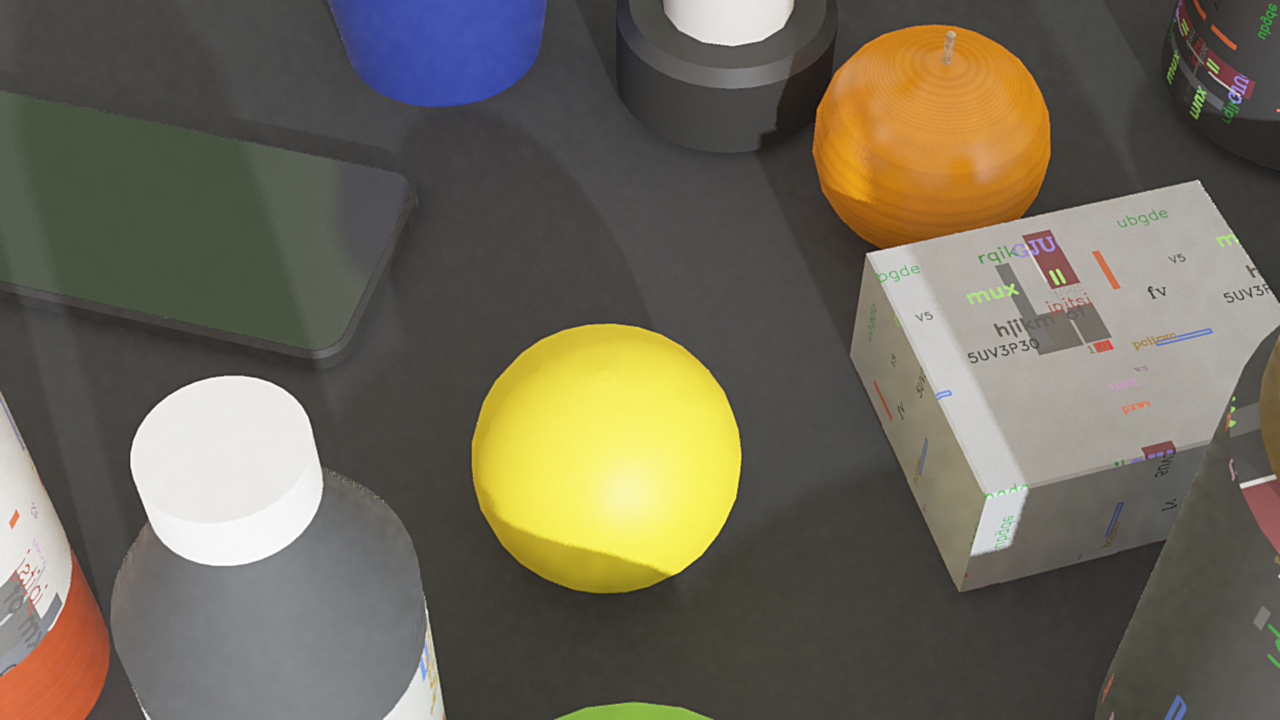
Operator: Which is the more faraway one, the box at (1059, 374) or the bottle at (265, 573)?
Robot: The box.
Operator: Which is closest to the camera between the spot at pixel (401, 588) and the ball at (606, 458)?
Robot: The spot at pixel (401, 588).
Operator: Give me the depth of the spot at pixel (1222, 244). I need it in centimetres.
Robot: Roughly 47.7 cm.
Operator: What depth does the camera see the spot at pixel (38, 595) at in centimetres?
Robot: Roughly 40.1 cm.
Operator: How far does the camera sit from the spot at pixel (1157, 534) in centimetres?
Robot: Roughly 47.0 cm.
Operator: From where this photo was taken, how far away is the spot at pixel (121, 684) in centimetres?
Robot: Roughly 44.7 cm.
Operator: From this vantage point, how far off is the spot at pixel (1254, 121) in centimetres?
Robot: Roughly 54.0 cm.
